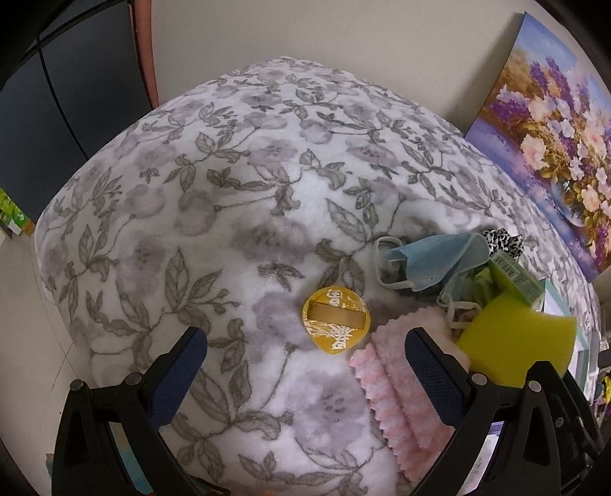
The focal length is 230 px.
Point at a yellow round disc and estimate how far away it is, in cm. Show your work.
Location: (335, 320)
Edge pixels: (320, 289), (352, 347)
Size in pixels = sqrt((352 - 320)^2 + (347 - 289)^2) = 66 px
Physical size ≈ 5.1 cm
Depth = focal length * physical size / size in pixels = 230 * 5.1 / 66 = 17.8 cm
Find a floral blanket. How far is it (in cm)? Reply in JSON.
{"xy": [198, 198], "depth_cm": 22.2}
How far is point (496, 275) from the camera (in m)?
0.161
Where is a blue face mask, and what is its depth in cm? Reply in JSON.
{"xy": [435, 263], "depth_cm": 19.0}
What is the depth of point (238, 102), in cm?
31.1
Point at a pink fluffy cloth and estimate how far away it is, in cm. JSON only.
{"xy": [393, 385], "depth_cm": 15.7}
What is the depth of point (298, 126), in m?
0.291
